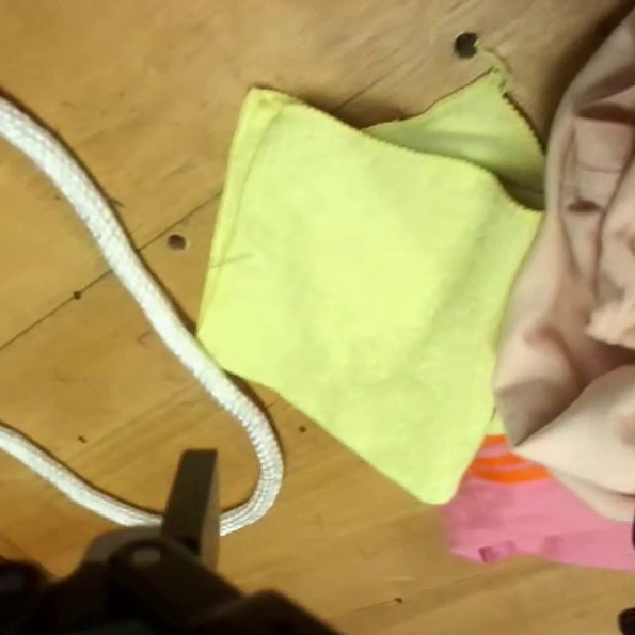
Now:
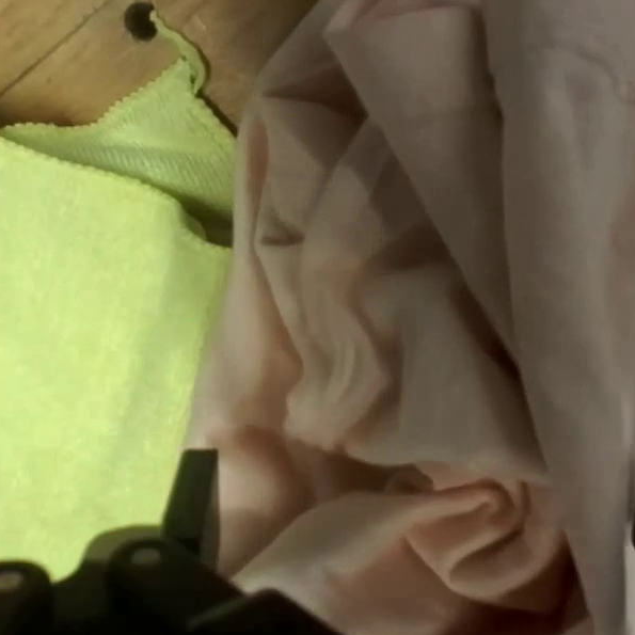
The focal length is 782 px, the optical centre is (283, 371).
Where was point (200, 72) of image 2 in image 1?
[507, 79]
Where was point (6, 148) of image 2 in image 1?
[378, 145]
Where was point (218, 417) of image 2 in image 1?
[528, 320]
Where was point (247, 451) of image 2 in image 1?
[545, 342]
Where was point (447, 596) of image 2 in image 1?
out of view
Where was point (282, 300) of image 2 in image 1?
[582, 248]
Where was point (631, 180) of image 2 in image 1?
out of view
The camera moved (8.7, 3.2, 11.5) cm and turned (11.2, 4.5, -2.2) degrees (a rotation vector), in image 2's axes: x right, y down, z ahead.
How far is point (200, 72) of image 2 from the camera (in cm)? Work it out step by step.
Same point in image 1: (507, 79)
Lens distortion: small
With the camera's turn undone = (507, 79) rotated by (-11.2, -4.5, 2.2) degrees = (440, 254)
Parallax in x = 440 - 200 = 240 px
Pixels from centre = 440 - 283 = 157 px
Depth = (focal length * move right - pixels from centre * move ahead) / parallax = (782 * 8.7 - 157 * 11.5) / 240 = (6803.4 - 1805.5) / 240 = 4997.9 / 240 = 20.8 cm
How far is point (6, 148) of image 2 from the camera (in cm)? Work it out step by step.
Same point in image 1: (378, 145)
Lens distortion: small
With the camera's turn undone = (378, 145) rotated by (-11.2, -4.5, 2.2) degrees = (319, 307)
Parallax in x = 319 - 6 = 313 px
Pixels from centre = 319 - 283 = 36 px
Depth = (focal length * move right - pixels from centre * move ahead) / parallax = (782 * 8.7 - 36 * 11.5) / 313 = (6803.4 - 414) / 313 = 6389.4 / 313 = 20.4 cm
